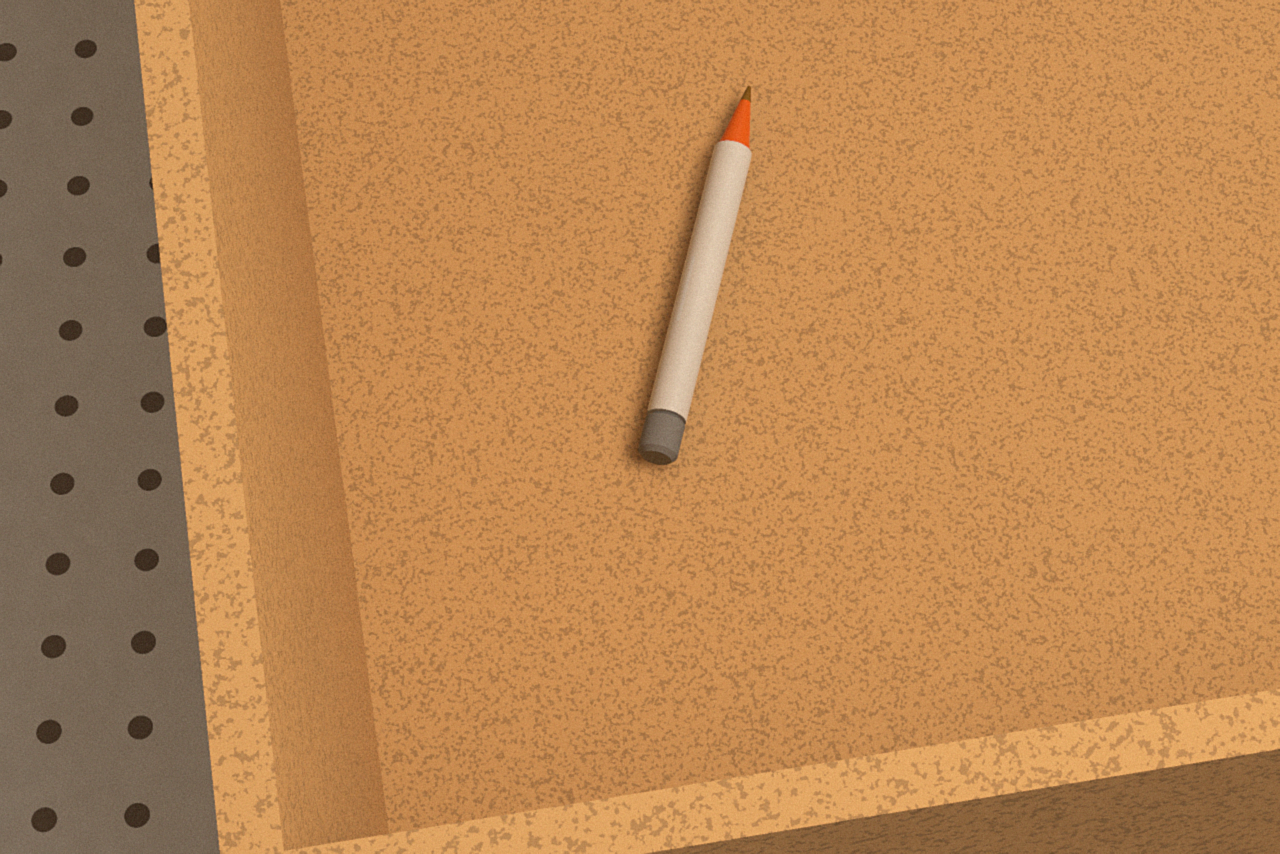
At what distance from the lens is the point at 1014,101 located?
21.37 inches

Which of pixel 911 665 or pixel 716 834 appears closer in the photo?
pixel 716 834

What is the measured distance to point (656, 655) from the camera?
19.19 inches

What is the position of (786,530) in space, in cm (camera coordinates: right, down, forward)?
(2.9, 2.0, 49.9)

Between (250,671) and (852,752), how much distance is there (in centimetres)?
24.0

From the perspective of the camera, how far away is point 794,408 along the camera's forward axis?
1.676 feet

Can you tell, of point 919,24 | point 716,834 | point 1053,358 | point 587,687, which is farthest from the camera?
point 919,24

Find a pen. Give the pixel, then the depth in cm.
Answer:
(697,291), 51.3 cm

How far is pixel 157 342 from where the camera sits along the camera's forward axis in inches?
20.49

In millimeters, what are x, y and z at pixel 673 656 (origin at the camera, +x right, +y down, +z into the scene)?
(6, 44, 487)

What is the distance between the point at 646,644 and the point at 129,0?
18.9cm

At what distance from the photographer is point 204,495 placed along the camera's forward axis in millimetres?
264

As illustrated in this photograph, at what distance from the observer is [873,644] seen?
1.603 ft

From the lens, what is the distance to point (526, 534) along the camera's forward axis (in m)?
0.499

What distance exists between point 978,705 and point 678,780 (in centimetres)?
5.9

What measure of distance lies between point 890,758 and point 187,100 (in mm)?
108

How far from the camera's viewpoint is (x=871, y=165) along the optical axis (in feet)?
1.758

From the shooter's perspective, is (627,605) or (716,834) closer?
(716,834)
